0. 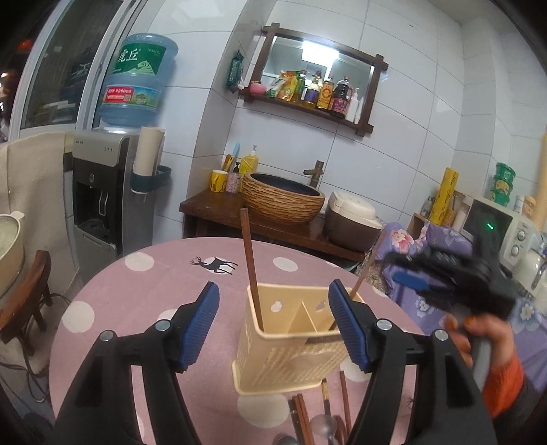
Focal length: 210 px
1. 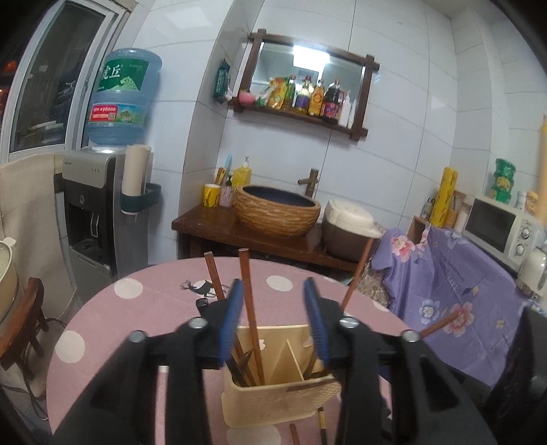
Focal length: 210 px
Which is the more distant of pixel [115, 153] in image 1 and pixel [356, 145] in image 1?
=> pixel [356, 145] in image 1
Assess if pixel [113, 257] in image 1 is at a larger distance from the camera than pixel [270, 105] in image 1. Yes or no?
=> No.
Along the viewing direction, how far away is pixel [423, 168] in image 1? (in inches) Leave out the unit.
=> 41.4
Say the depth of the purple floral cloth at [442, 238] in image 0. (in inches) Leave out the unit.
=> 33.9
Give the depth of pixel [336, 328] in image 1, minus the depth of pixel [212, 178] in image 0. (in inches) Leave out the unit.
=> -37.5
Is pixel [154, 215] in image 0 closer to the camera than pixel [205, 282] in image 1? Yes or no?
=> No.
